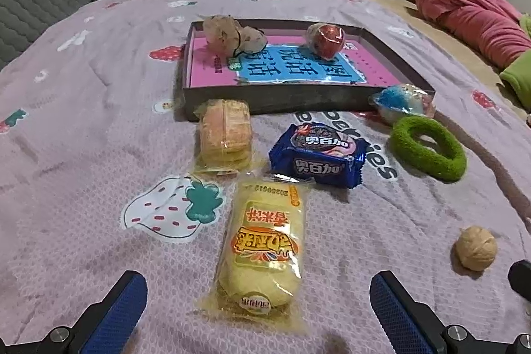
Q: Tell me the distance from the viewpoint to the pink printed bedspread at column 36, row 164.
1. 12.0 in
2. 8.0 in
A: 2
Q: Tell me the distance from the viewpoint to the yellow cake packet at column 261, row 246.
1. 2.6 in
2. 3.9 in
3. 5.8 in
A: 3
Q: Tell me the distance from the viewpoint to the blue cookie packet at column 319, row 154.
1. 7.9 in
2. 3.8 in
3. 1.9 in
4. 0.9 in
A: 1
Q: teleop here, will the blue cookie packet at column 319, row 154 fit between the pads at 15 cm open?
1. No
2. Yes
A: 2
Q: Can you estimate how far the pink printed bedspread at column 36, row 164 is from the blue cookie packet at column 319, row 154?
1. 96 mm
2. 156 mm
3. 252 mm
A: 3
